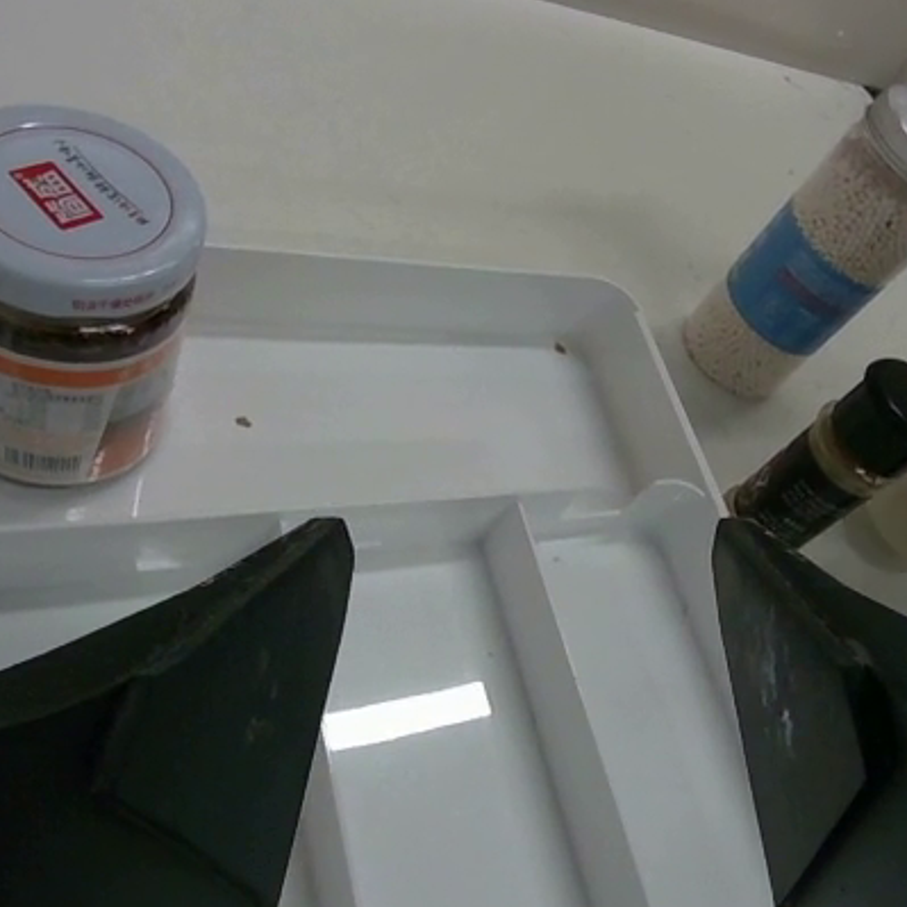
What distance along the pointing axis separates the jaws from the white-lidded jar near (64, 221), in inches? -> about 3.5 inches
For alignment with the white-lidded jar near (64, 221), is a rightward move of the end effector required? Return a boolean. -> false
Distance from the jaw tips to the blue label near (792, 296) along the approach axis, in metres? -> about 0.220 metres
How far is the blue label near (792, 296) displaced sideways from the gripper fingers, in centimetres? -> 11.1 centimetres to the right
